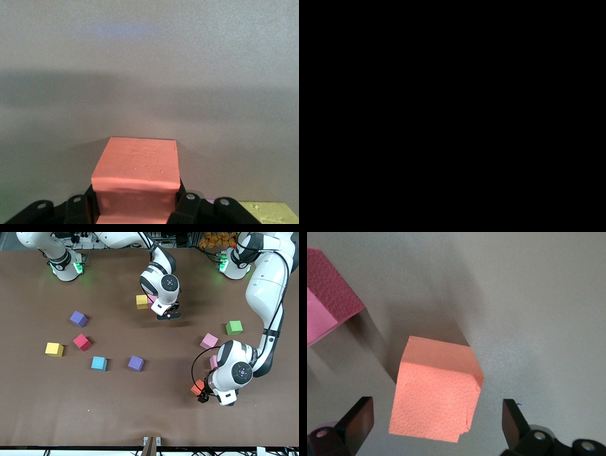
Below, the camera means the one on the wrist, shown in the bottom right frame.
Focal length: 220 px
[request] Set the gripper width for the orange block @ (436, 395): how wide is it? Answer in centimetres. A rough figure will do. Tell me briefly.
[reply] Measured across, the orange block @ (436, 395) comes to 6 centimetres.
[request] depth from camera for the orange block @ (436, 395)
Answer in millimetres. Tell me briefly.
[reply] From where the picture was taken, the orange block @ (436, 395) is about 154 millimetres away.
